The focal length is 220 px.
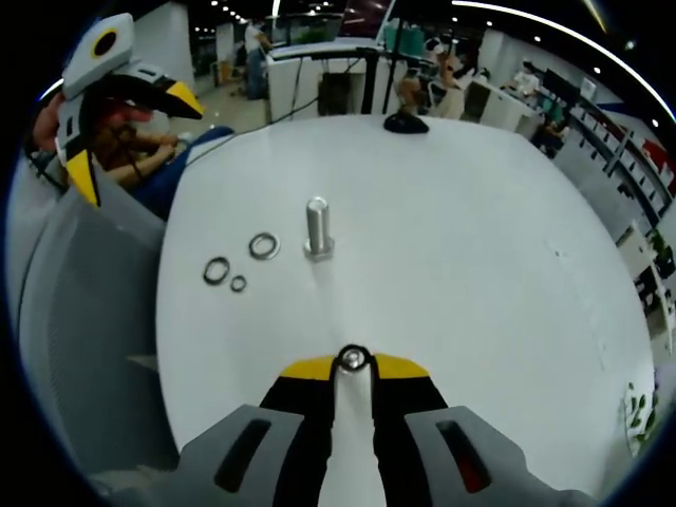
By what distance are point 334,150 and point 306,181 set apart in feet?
0.325

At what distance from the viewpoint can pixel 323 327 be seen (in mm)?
192

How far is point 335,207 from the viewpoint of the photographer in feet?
0.904

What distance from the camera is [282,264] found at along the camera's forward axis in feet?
0.741

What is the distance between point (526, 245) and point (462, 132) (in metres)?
0.389

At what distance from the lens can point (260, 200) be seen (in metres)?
0.278

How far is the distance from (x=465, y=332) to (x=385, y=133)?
39.9 centimetres

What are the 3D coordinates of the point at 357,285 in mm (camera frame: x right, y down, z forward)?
(11, 27, 218)

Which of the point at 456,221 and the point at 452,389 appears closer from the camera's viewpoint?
the point at 452,389

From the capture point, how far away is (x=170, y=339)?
0.167m

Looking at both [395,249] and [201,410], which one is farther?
[395,249]

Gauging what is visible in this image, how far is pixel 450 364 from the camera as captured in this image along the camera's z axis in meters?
0.176

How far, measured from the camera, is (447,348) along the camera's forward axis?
186 millimetres

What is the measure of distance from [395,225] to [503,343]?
0.190 m

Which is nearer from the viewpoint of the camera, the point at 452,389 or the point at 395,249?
the point at 452,389

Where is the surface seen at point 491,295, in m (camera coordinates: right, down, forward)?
(0.170, 0.044, 0.219)

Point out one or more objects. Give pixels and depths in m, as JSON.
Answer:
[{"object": "small washer", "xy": [352, 359], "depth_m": 0.123}, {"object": "large upright bolt", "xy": [317, 230], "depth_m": 0.199}]

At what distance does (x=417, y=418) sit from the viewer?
0.175 feet
